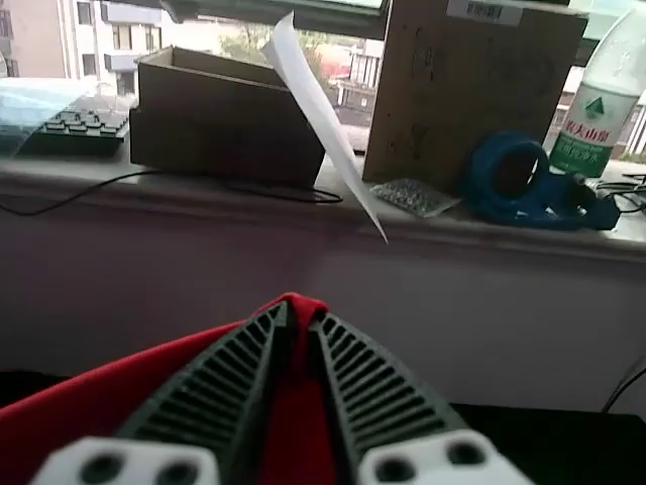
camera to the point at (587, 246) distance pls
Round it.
Close to 47 cm.

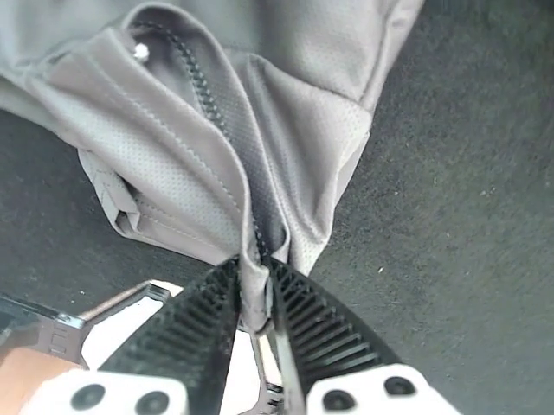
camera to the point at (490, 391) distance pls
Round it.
Close to 25 cm.

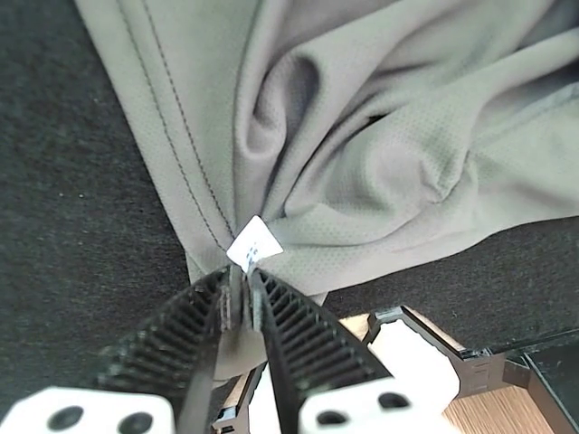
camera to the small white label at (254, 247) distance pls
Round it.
Close to 16 cm.

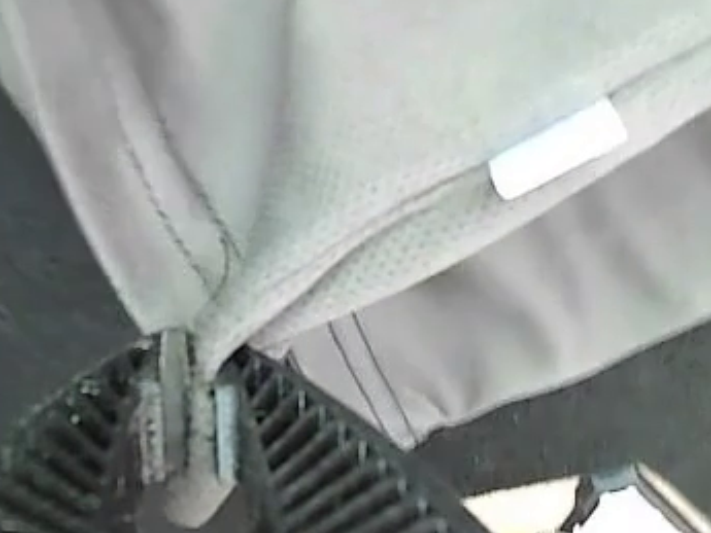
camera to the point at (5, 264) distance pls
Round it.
Close to 22 cm.

